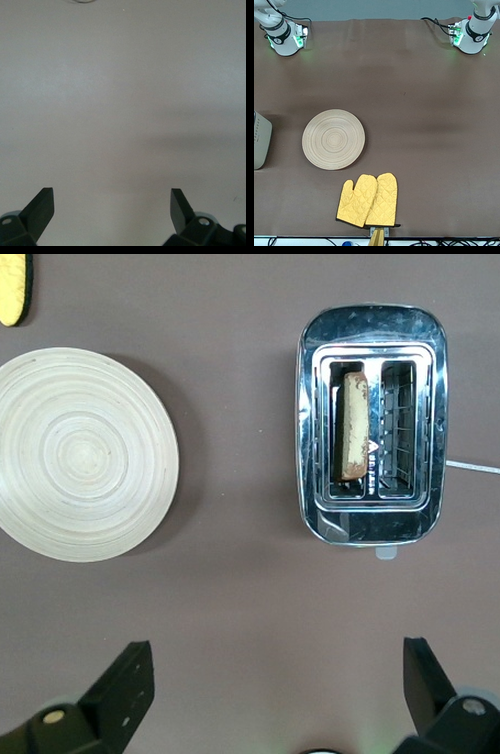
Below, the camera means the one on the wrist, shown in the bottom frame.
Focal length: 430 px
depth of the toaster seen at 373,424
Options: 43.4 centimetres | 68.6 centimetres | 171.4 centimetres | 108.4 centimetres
43.4 centimetres
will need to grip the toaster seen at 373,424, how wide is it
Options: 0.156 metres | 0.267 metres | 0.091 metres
0.156 metres
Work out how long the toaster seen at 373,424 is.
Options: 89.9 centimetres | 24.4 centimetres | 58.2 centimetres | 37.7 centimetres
24.4 centimetres
